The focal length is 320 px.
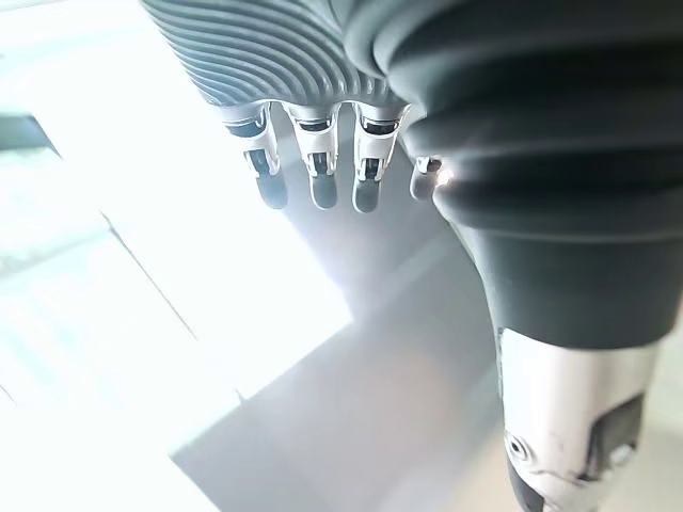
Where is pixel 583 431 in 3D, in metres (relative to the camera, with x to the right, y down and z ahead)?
(0.061, 0.044, 0.085)

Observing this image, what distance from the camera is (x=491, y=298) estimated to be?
3.37 inches

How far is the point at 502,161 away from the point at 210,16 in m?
0.073

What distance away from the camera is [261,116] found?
0.118m

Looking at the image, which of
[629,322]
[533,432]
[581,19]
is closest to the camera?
[581,19]

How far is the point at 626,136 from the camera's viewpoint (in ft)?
0.169

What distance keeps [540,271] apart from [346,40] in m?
0.064

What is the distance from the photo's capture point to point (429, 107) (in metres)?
0.066

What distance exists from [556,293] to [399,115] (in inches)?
3.53

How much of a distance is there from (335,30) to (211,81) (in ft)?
0.145

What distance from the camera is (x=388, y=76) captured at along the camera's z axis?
0.068 m

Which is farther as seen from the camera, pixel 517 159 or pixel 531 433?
pixel 531 433

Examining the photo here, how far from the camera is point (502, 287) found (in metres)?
0.080

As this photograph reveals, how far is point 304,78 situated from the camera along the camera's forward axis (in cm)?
9.0

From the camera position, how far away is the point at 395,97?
0.103m

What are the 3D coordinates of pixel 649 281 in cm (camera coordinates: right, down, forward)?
(6.1, 0.3, 6.6)

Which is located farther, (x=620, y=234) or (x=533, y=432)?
(x=533, y=432)

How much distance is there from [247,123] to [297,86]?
33 millimetres

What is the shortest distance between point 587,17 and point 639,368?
0.075 metres

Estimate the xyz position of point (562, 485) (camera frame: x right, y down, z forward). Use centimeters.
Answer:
(6.2, 6.5, 9.5)

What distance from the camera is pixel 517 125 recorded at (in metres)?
0.056

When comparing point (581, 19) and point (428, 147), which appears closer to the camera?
point (581, 19)

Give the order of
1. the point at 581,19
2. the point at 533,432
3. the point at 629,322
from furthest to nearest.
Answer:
the point at 533,432 → the point at 629,322 → the point at 581,19
